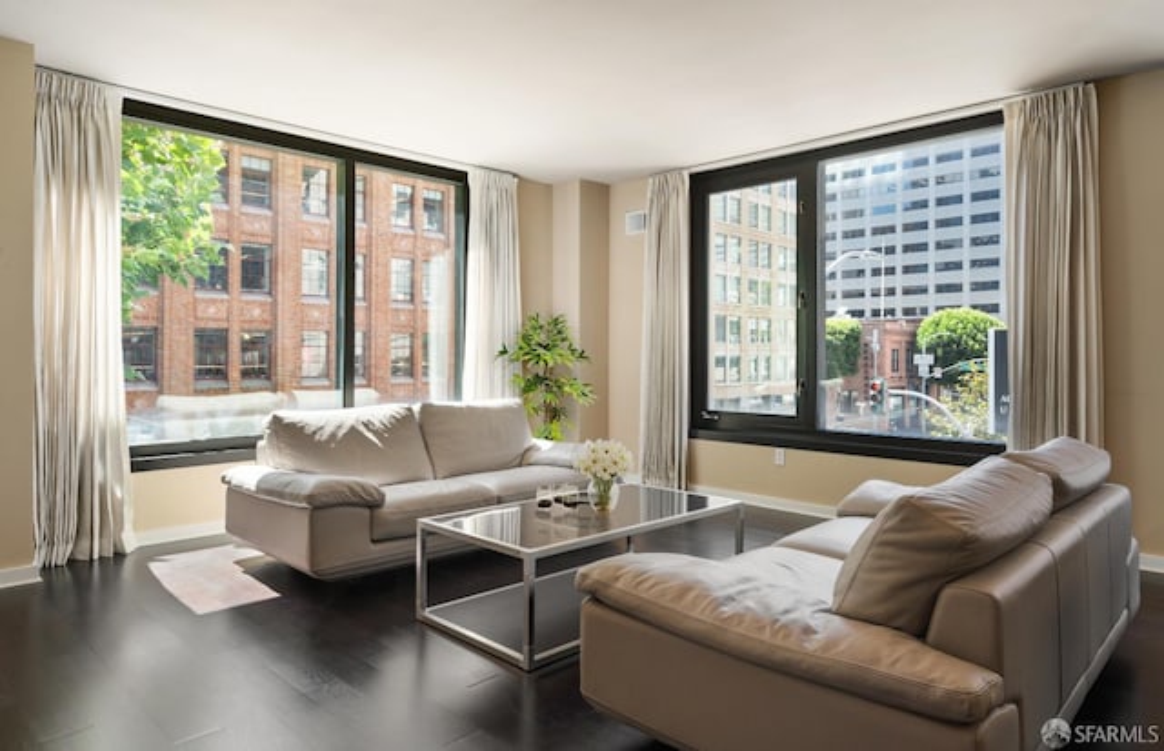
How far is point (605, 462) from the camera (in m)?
3.644
